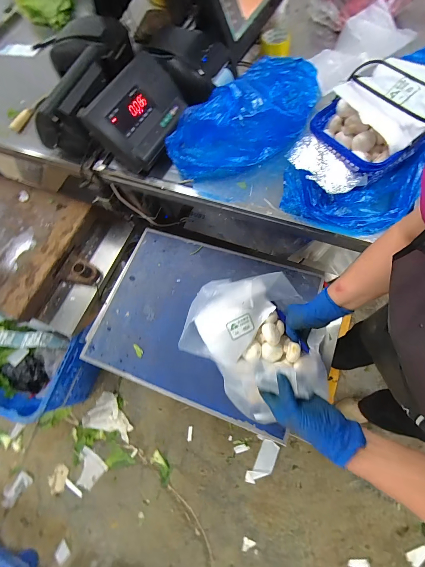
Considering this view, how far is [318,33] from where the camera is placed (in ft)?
2.612

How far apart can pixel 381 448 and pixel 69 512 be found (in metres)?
1.402

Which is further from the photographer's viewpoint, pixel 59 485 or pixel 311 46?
pixel 59 485

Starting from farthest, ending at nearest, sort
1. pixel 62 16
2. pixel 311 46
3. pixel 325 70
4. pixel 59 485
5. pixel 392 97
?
pixel 59 485
pixel 62 16
pixel 311 46
pixel 325 70
pixel 392 97

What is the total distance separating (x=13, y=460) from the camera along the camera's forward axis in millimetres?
1286

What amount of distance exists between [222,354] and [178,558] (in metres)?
1.077

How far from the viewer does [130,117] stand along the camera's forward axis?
2.045ft

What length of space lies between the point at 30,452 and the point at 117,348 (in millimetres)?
989

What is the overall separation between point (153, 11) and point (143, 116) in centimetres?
69.4

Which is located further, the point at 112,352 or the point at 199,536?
the point at 199,536

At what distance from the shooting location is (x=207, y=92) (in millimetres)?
659

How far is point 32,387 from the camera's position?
113.8 centimetres

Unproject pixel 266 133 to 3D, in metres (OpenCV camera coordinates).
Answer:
(0.125, -0.345, 0.574)

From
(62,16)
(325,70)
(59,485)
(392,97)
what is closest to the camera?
(392,97)

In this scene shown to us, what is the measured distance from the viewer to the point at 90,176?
72.8 centimetres

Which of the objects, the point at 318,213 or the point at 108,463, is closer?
the point at 318,213

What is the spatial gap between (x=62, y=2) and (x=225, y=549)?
2274 mm

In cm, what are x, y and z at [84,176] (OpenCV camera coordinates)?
(-37.2, -31.4, 74.9)

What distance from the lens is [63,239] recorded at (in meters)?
0.899

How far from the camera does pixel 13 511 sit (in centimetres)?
120.3

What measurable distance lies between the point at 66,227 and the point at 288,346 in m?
0.852

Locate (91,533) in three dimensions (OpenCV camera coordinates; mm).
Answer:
(-494, 1018, 1136)

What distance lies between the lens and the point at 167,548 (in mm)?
1096
